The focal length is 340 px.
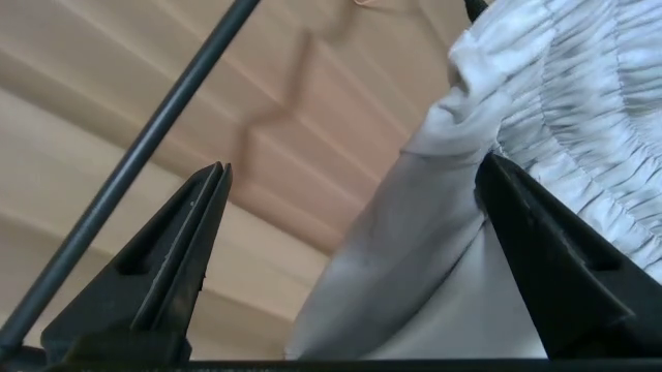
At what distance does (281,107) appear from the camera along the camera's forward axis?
0.637 metres

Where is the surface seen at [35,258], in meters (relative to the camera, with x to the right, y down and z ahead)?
(-0.409, 0.103, 0.473)

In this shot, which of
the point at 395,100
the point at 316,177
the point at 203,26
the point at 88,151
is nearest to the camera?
the point at 88,151

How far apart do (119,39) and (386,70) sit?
0.503 meters

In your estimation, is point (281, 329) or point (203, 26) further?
point (281, 329)

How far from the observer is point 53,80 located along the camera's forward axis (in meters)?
0.441

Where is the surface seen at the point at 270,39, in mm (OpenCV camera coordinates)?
(-93, -247, 568)

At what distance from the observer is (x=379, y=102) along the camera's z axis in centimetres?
69.0

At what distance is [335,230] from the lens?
780mm

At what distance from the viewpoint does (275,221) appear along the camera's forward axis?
678 millimetres

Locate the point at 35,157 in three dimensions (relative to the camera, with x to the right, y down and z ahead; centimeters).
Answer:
(-33.8, -3.3, 39.1)

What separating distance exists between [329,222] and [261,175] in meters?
0.207

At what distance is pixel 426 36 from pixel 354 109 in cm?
25.1

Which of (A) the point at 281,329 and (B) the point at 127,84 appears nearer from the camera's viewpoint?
(B) the point at 127,84

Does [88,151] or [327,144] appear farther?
[327,144]

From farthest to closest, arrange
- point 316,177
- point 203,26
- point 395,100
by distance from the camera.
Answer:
1. point 395,100
2. point 316,177
3. point 203,26

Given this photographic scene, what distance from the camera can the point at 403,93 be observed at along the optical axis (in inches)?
30.39

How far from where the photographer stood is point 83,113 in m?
0.460

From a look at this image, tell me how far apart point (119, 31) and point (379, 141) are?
506mm

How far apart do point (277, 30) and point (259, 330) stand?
1.923 ft

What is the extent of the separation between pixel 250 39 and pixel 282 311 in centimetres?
56.9

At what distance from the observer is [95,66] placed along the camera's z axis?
1.480ft

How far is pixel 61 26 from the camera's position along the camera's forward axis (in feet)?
1.382
